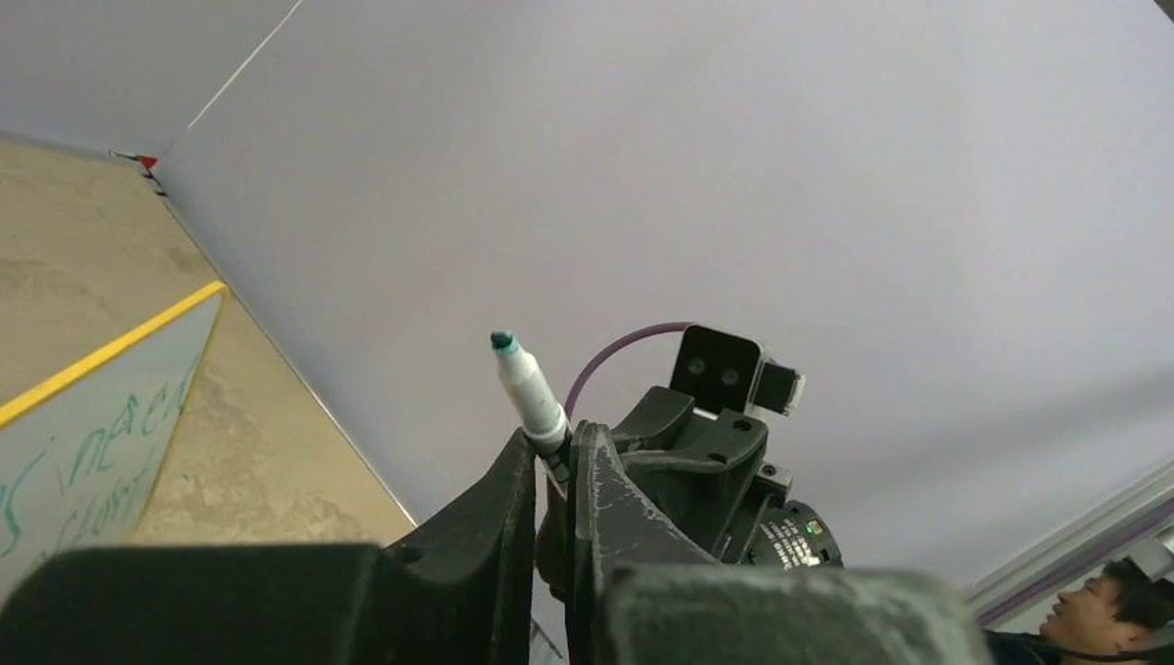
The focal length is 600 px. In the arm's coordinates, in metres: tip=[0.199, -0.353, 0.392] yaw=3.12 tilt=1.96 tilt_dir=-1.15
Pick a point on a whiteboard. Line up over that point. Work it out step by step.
Whiteboard: pixel (87, 428)
Going straight down, the gripper lands: below the picture
Error right in the picture: about -0.116 m
Error up in the picture: about 0.114 m
Picture right, in the arm's axes = (cos(yaw), sin(yaw)) = (cos(3.12), sin(3.12)) = (-1.000, 0.022)
Picture up, in the arm's axes = (-sin(yaw), cos(yaw)) = (-0.022, -1.000)
Move = error right * picture right + error up * picture up = -0.116 * (-1.000, 0.022) + 0.114 * (-0.022, -1.000) = (0.113, -0.117) m
Target = tip + move = (0.199, -0.353) + (0.113, -0.117) = (0.312, -0.470) m
Length of the move = sqrt(0.113^2 + (-0.117)^2) = 0.163 m
Lined up already (within 0.02 m)? 0.163 >= 0.02, so no
